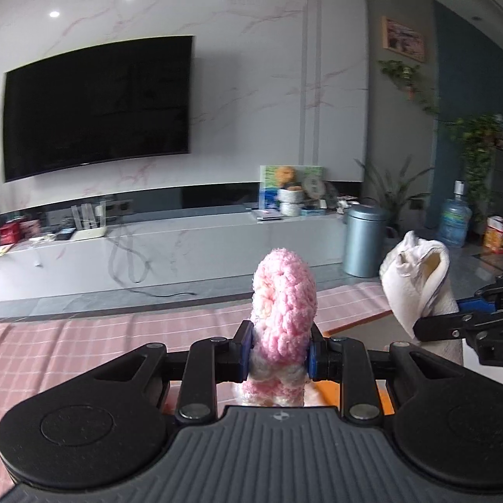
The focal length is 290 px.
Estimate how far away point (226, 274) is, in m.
1.595
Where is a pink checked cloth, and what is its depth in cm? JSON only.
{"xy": [54, 350], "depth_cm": 39.6}
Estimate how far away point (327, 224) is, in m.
1.707
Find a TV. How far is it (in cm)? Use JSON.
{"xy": [117, 100], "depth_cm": 116.6}
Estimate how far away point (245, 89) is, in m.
1.466
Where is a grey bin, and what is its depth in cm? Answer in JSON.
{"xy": [366, 222], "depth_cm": 153.9}
